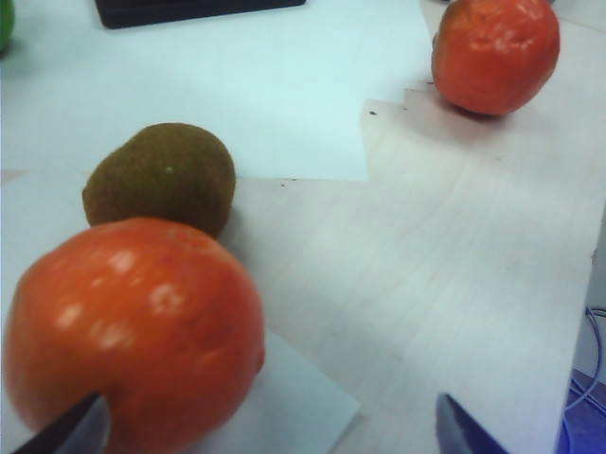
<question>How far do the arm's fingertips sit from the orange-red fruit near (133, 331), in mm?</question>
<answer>about 38 millimeters</answer>
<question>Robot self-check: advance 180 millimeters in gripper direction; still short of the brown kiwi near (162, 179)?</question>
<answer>no</answer>
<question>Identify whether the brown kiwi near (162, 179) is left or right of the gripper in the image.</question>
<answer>left</answer>
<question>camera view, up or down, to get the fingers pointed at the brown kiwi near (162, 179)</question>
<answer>up</answer>
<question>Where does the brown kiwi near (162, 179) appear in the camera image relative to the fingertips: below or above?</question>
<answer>above</answer>
